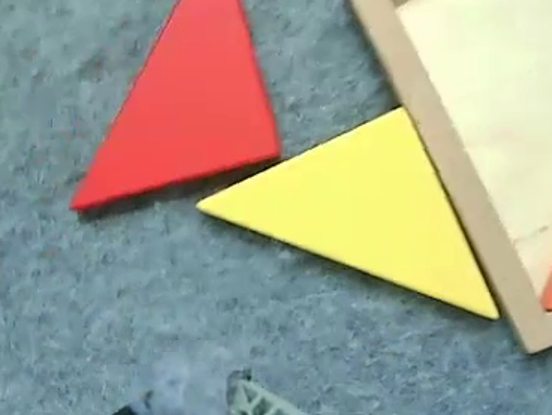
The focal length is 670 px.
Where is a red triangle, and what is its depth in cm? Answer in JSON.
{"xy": [189, 90], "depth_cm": 19.9}
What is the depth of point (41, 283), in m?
0.222
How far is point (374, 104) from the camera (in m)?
0.202
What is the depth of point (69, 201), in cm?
21.7
